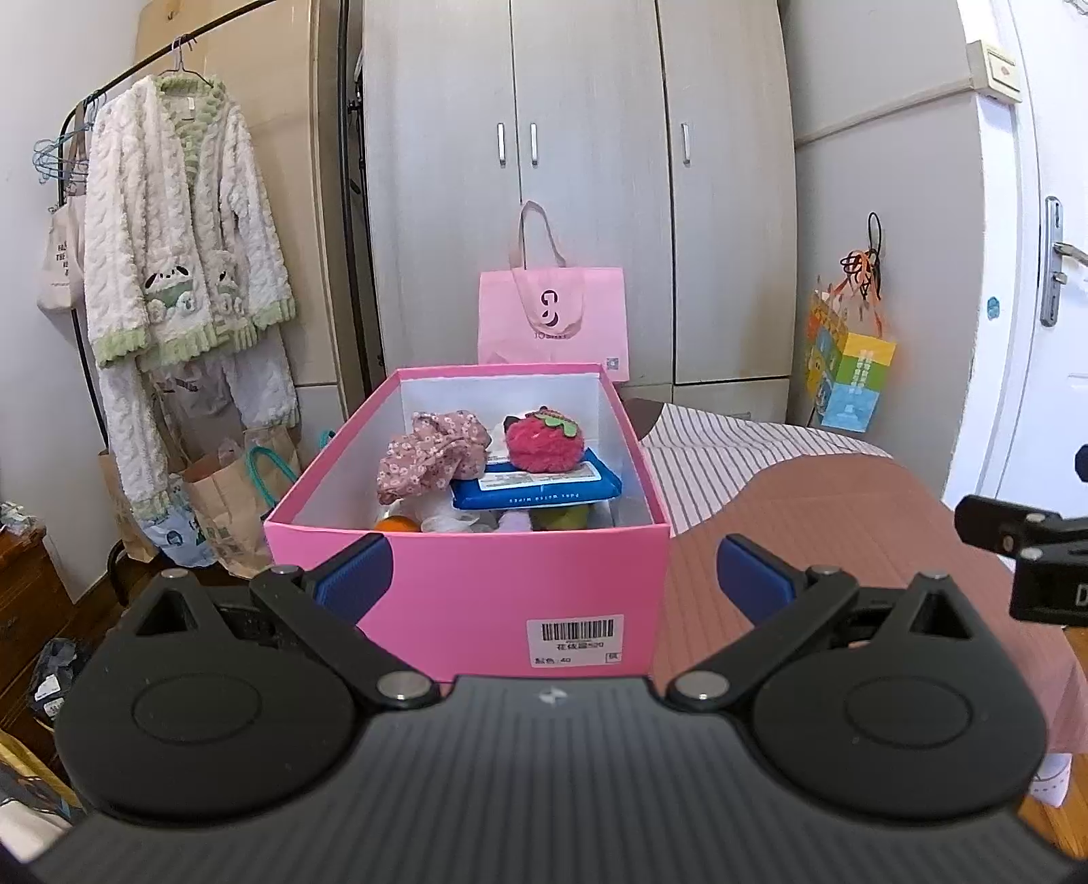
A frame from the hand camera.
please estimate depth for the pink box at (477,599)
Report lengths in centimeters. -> Roughly 23.6 cm from the viewpoint.
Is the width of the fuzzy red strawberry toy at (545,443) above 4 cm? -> Yes
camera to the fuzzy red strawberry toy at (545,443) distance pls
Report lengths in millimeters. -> 373 mm, roughly.
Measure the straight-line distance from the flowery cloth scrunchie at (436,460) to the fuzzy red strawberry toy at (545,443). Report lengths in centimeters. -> It's about 8.5 cm.
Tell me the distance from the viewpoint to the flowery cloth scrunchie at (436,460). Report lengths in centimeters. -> The depth is 32.6 cm.
